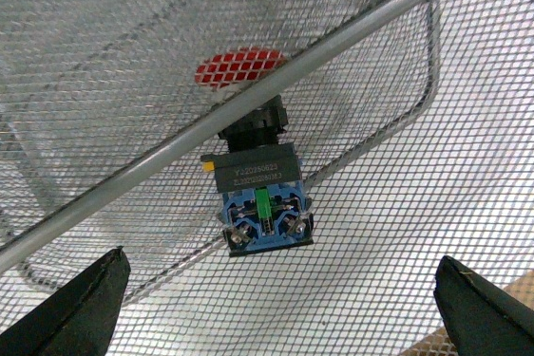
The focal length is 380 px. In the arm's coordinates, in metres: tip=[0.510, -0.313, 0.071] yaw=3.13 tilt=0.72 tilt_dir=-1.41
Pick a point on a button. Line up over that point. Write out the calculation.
Button: at (257, 177)
Going straight down, the gripper lands at: (278, 249)
Gap right in the picture ≈ -0.008 m
Gap up in the picture ≈ 0.028 m
Picture right, in the arm's axes = (cos(yaw), sin(yaw)) = (cos(3.13), sin(3.13)) = (-1.000, 0.012)
Picture up, in the arm's axes = (-sin(yaw), cos(yaw)) = (-0.012, -1.000)
Move = gap right · picture right + gap up · picture up = -0.008 · (-1.000, 0.012) + 0.028 · (-0.012, -1.000) = (0.008, -0.028) m
Target = tip + move = (0.510, -0.313) + (0.008, -0.028) = (0.518, -0.341) m
Length of the move = √(0.008² + (-0.028)²) = 0.029 m
Lined up to begin with (within 0.02 m)? 0.029 ≥ 0.02, so no
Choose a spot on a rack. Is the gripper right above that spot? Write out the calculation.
Rack: at (222, 122)
Going straight down, the gripper lands at: (278, 249)
Gap right in the picture ≈ -0.015 m
Gap up in the picture ≈ 0.037 m
Picture right, in the arm's axes = (cos(yaw), sin(yaw)) = (cos(3.13), sin(3.13)) = (-1.000, 0.012)
Picture up, in the arm's axes = (-sin(yaw), cos(yaw)) = (-0.012, -1.000)
Move = gap right · picture right + gap up · picture up = -0.015 · (-1.000, 0.012) + 0.037 · (-0.012, -1.000) = (0.015, -0.037) m
Target = tip + move = (0.510, -0.313) + (0.015, -0.037) = (0.525, -0.350) m
Length of the move = √(0.015² + (-0.037)²) = 0.040 m
Lined up (within 0.02 m)? 0.040 ≥ 0.02, so no
